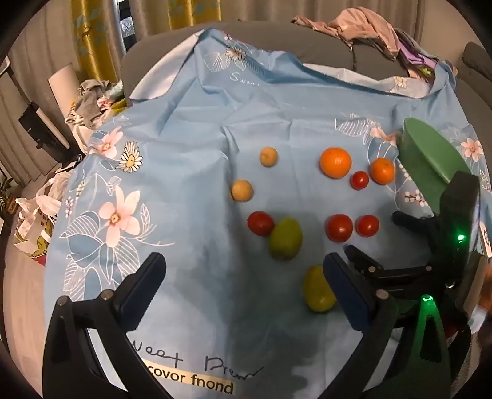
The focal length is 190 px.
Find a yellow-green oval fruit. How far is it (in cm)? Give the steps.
Pixel: (286, 236)
Endpoints: (285, 217), (285, 260)
Span in pixels = 260 - 217 = 43 px
Real span ≈ 4.2 cm
Depth = focal length * real span / span in pixels = 190 * 4.2 / 43 = 18.6 cm
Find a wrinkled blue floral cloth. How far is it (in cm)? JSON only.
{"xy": [228, 324], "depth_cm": 14.5}
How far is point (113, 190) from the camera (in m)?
0.236
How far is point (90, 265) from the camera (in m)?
0.169
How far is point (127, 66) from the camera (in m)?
0.394
